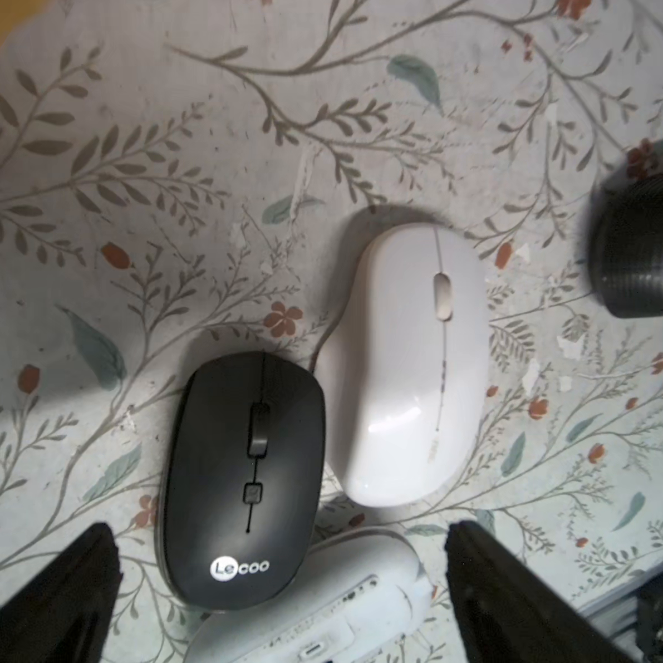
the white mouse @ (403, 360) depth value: 12.9 centimeters
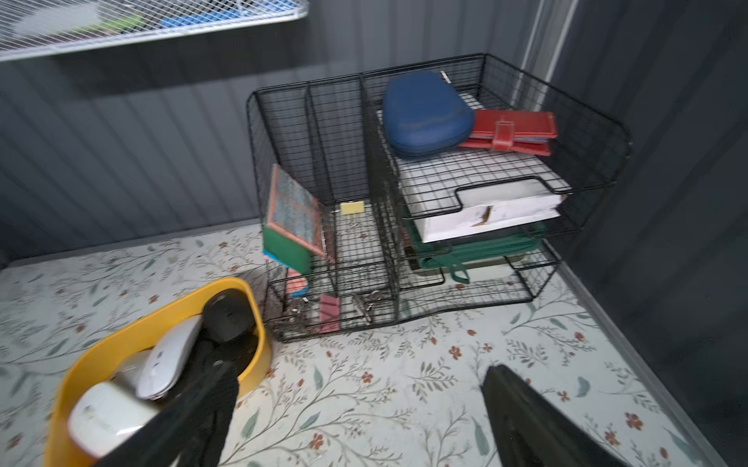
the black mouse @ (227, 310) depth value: 40.4 centimeters
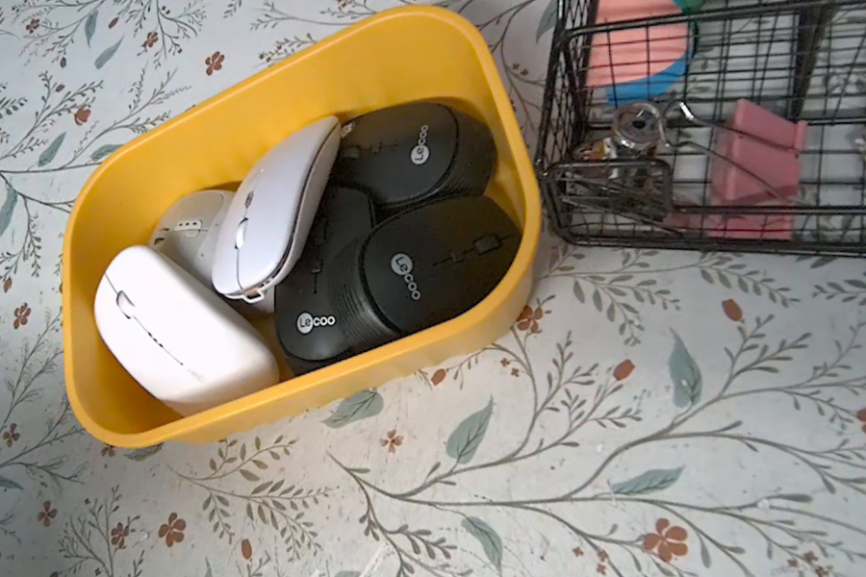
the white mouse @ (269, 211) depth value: 30.9 centimeters
